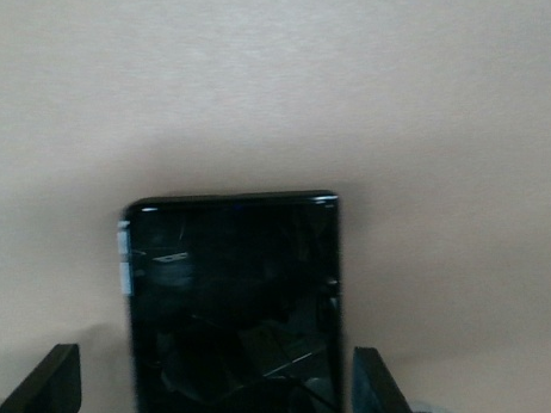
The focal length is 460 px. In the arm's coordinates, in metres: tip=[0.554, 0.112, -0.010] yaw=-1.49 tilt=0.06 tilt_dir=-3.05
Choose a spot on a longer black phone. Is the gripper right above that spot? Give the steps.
Longer black phone: pixel (231, 326)
Going straight down, the gripper lands at: (218, 356)
Gap right in the image ~ 0.006 m
Gap up in the image ~ 0.019 m
Image right, in the arm's axes = (cos(yaw), sin(yaw)) = (cos(-1.49), sin(-1.49)) = (0.081, -0.997)
Image up, in the arm's axes = (-sin(yaw), cos(yaw)) = (0.997, 0.081)
Move = gap right * image right + gap up * image up = 0.006 * (0.081, -0.997) + 0.019 * (0.997, 0.081) = (0.019, -0.004) m
New position = tip + move = (0.554, 0.112) + (0.019, -0.004) = (0.573, 0.108) m
Length of the move = sqrt(0.019**2 + (-0.004)**2) = 0.019 m
Lined up (within 0.02 m)? 0.019 < 0.02, so yes
